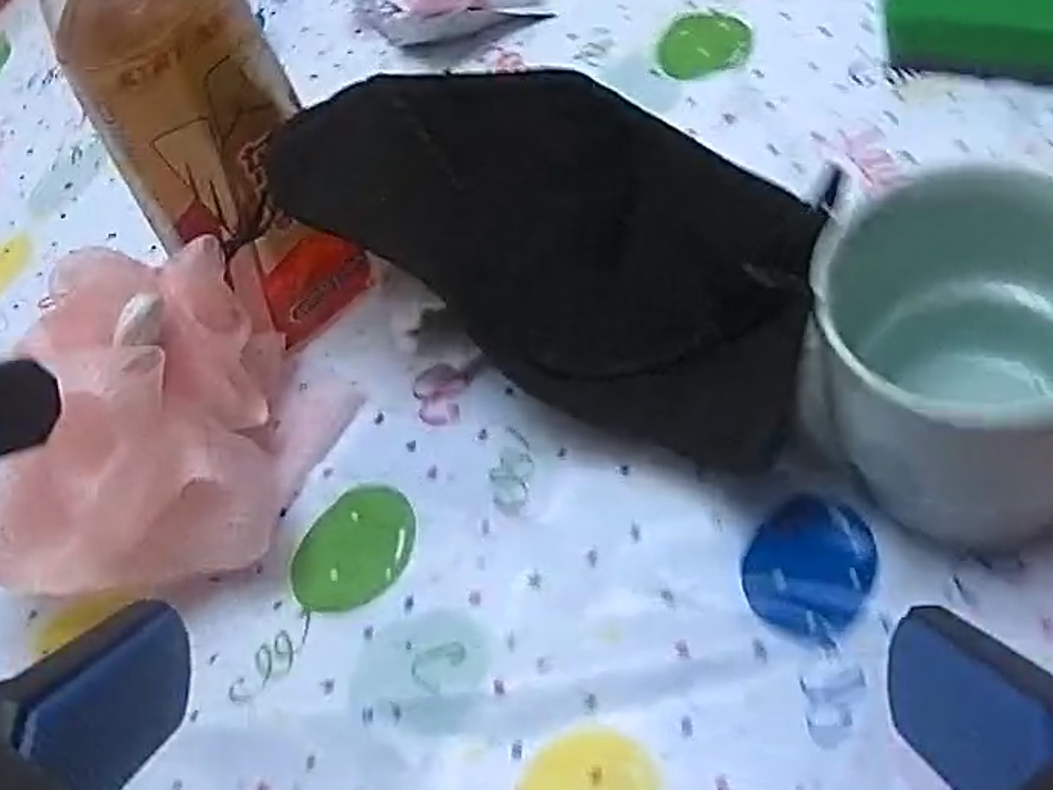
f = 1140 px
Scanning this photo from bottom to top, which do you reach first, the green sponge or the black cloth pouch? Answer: the black cloth pouch
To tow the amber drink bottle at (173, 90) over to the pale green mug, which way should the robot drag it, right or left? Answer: right
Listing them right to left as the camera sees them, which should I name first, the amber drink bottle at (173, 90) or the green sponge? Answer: the green sponge
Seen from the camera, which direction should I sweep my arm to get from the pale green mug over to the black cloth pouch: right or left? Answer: left
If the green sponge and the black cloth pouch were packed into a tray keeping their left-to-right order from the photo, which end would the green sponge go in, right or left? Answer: right
